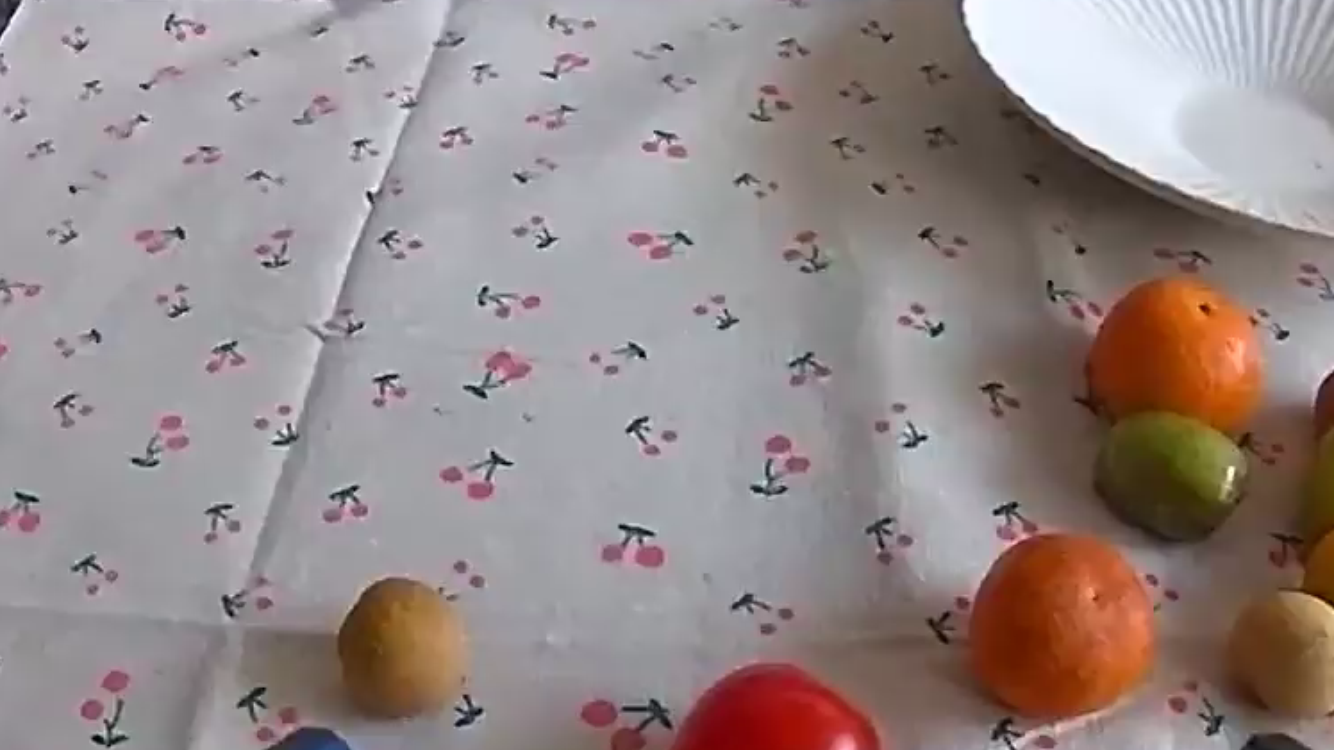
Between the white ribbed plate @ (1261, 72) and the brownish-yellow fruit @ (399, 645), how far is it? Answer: 36.7 cm
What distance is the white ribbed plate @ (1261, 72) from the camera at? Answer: 45.6 cm
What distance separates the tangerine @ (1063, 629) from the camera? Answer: 25.2 cm
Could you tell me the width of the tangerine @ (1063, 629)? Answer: 3.7 cm
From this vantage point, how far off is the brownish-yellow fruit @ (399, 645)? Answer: 25.1 cm
